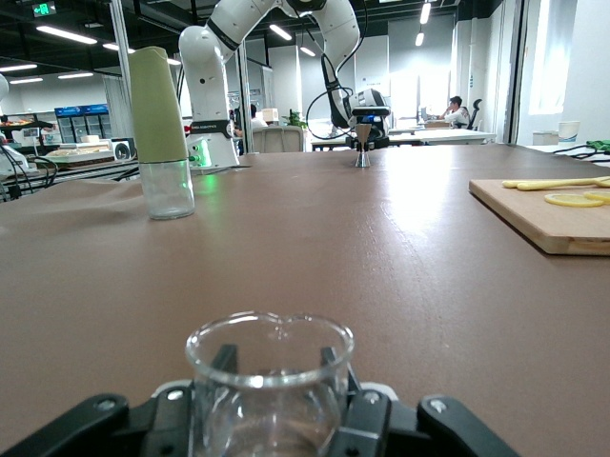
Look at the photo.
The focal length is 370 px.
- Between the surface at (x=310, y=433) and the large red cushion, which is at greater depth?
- I can't tell, because I don't see any large red cushion.
- What distance separates the surface at (x=50, y=303) from the camera, in cm? A rough figure will do.
- 28 centimetres.
- I'd like the distance from the camera to the surface at (x=336, y=319). Give it in cm. A rough figure will do.
- 24 centimetres.
